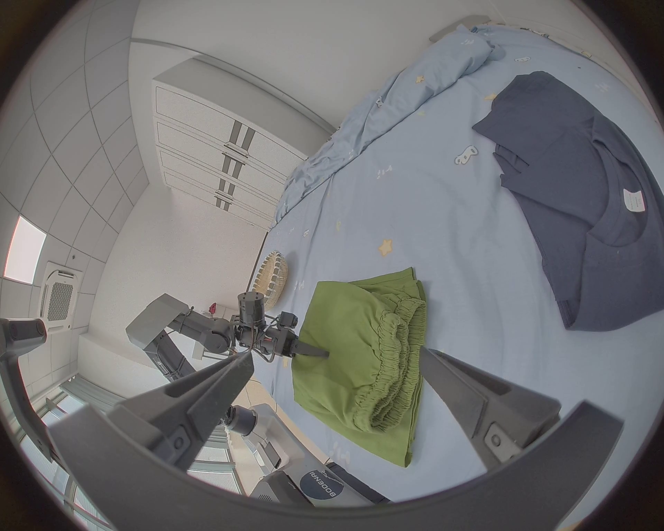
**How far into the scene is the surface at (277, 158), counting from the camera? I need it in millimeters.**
about 1358 mm

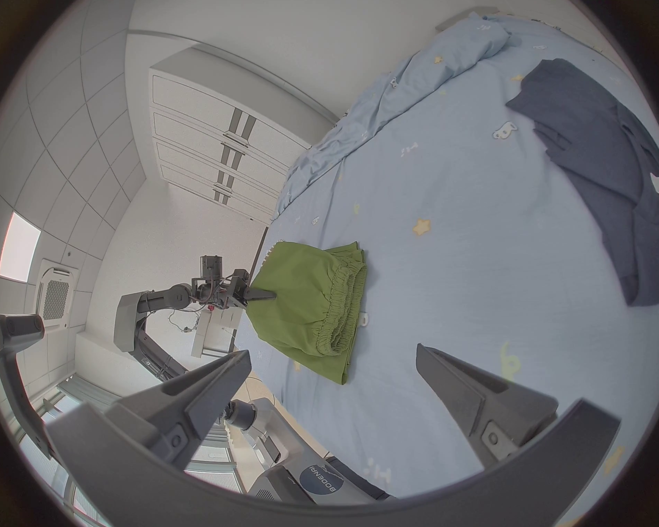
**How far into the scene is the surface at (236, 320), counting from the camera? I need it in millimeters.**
about 3014 mm

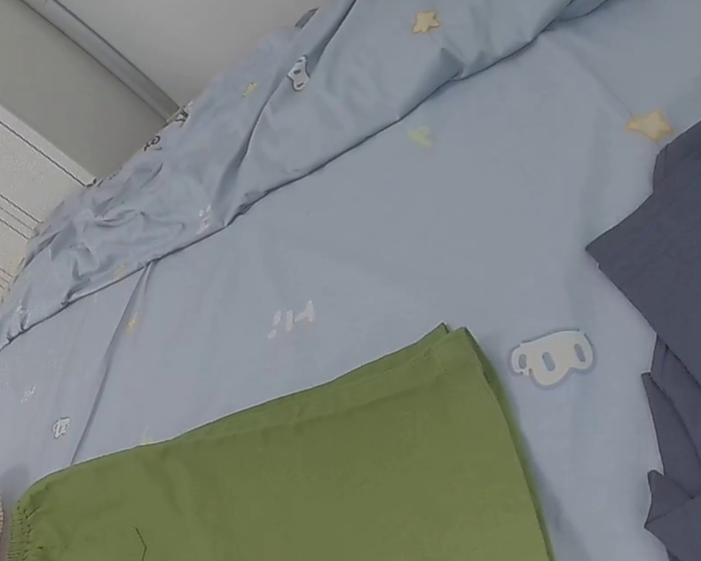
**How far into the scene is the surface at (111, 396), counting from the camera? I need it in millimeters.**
about 517 mm

